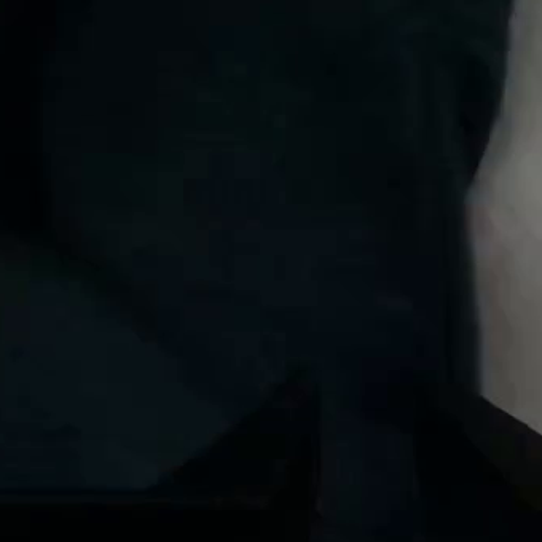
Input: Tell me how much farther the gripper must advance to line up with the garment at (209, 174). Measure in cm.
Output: About 6.4 cm.
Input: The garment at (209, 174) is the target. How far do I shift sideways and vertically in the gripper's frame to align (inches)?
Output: Move the gripper 1.7 in to the left and 1.3 in up.
